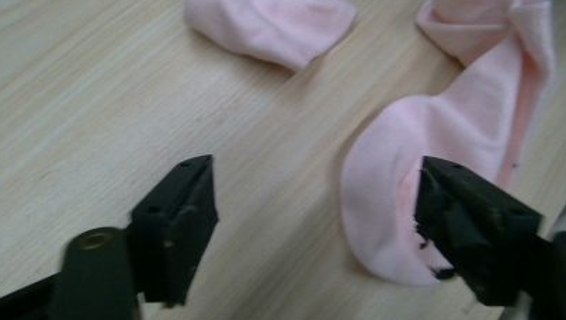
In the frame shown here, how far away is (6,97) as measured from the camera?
0.135 m

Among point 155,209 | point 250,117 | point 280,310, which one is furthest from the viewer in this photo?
point 250,117

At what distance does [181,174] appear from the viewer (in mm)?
83

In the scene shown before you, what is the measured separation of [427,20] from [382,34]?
26 millimetres

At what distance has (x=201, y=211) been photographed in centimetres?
8.2

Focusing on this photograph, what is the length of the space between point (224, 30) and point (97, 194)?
3.47 inches

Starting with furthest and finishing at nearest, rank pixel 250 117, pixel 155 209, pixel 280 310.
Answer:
pixel 250 117, pixel 280 310, pixel 155 209

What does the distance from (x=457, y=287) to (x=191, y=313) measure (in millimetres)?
111

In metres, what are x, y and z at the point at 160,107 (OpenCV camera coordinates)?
(-0.056, -0.024, 0.140)

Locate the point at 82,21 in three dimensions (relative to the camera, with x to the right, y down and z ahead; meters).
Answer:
(-0.097, -0.067, 0.149)

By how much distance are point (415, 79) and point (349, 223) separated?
0.274 feet

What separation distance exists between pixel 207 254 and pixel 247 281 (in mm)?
20

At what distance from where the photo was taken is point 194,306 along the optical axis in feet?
0.390

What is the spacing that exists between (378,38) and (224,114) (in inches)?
3.60

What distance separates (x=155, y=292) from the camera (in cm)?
6.6

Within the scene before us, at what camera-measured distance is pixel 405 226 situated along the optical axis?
13.3 cm

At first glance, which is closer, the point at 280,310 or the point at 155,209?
the point at 155,209

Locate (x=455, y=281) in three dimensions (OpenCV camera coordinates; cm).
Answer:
(7.5, 5.3, 12.9)

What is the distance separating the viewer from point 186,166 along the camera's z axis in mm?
89

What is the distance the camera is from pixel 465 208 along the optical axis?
74mm

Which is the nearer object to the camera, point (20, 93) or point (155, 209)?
point (155, 209)

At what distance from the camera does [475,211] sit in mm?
70
